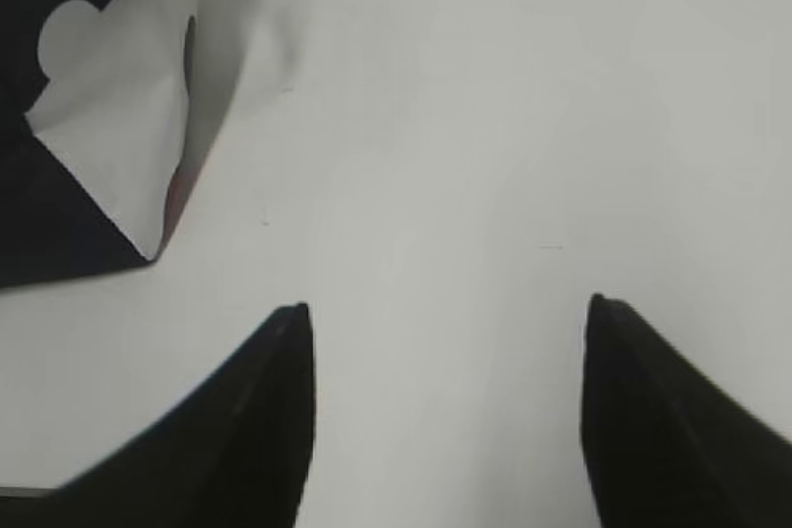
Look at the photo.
The side of the gripper that the lunch bag near <40, 82> is on is the left.
